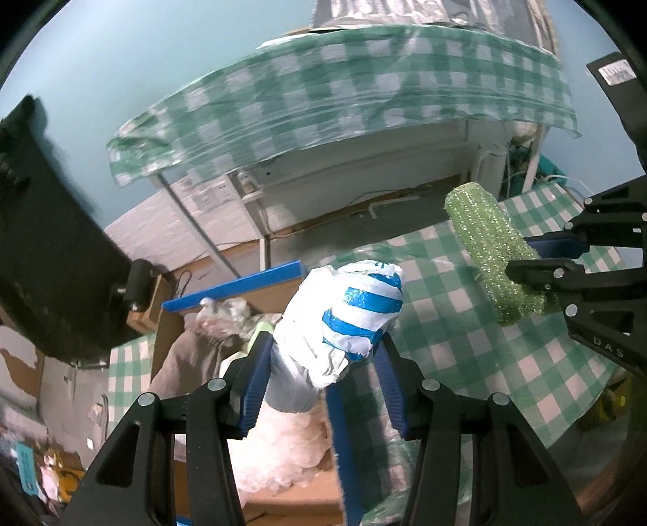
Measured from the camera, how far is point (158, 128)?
0.277m

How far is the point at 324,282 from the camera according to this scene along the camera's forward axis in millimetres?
108

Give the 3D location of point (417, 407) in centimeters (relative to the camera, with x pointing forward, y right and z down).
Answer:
(6.6, 3.0, 4.3)

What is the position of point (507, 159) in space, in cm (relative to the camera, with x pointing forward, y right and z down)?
(68.2, 71.2, -43.3)

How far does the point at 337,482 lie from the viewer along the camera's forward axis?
0.452 ft

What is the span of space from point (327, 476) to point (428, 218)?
35.90 inches

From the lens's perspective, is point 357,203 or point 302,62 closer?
point 302,62

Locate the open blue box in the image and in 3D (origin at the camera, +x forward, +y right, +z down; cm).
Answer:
[235, 285], at (29.6, -10.8, 1.7)

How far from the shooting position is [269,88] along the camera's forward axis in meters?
0.273

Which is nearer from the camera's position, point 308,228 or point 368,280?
point 368,280

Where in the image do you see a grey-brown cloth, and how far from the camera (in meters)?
(190, 360), 0.273 meters

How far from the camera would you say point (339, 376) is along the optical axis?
101mm

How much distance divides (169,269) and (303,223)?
2.252 ft

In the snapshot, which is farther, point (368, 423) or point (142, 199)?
point (142, 199)

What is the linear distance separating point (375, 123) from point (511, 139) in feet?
3.320

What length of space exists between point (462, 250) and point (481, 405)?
1.178 feet

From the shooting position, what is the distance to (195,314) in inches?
12.55

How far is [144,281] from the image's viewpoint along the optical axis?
855 mm

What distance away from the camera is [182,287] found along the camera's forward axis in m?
1.006
